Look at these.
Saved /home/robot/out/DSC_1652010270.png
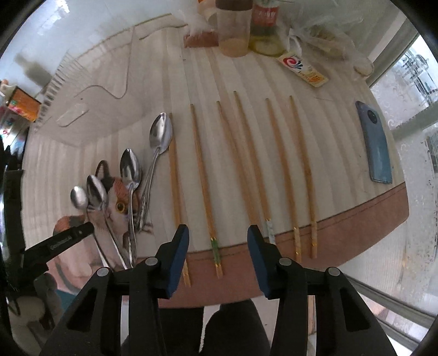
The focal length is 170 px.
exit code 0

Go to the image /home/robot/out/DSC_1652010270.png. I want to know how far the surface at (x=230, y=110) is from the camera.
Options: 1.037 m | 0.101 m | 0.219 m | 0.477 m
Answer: 0.219 m
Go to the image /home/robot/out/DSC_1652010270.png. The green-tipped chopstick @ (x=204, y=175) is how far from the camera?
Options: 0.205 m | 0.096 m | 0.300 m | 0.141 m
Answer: 0.205 m
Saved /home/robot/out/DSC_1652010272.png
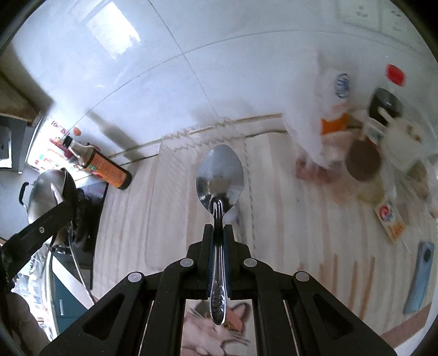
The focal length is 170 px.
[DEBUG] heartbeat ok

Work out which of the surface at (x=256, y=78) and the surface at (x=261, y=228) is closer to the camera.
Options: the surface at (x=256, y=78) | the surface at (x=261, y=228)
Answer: the surface at (x=256, y=78)
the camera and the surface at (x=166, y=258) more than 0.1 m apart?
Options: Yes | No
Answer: Yes
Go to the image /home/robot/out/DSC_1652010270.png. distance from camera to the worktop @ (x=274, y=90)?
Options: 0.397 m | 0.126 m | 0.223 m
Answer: 0.223 m
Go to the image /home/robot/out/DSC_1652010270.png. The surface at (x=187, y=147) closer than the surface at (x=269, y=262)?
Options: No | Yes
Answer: No
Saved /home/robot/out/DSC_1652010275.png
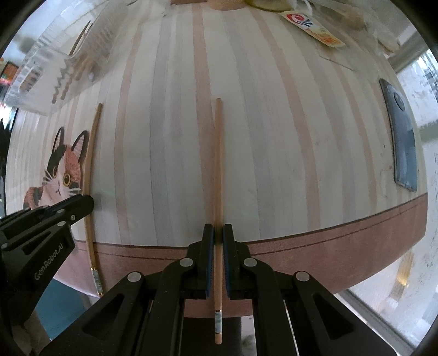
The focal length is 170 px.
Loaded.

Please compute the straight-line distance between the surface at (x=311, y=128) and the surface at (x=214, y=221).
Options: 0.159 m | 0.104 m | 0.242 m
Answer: 0.104 m
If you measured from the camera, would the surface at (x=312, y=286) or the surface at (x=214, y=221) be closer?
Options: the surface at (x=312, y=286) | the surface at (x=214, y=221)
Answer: the surface at (x=312, y=286)
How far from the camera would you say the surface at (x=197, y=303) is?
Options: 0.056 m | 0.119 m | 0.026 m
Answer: 0.119 m
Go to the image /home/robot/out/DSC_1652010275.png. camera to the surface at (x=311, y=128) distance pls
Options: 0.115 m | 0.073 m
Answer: 0.115 m
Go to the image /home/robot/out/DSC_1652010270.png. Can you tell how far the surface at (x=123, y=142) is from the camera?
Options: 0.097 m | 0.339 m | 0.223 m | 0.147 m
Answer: 0.223 m
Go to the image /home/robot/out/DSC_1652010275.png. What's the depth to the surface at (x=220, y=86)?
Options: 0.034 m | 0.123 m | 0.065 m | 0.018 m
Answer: 0.123 m
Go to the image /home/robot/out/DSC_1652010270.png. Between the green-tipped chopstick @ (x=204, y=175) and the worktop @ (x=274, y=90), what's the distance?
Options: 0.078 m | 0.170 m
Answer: 0.170 m
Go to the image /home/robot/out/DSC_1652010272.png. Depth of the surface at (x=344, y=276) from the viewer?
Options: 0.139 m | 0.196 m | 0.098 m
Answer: 0.196 m
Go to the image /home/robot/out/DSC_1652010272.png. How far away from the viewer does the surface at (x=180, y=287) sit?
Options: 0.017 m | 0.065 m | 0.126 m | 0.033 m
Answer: 0.065 m
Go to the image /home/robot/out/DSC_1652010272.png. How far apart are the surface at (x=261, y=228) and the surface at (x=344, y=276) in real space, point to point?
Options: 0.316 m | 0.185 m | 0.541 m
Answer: 0.185 m
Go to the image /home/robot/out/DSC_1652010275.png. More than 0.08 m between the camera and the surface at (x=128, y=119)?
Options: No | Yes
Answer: Yes
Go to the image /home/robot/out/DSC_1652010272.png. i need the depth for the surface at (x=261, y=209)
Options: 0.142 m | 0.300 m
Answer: 0.300 m
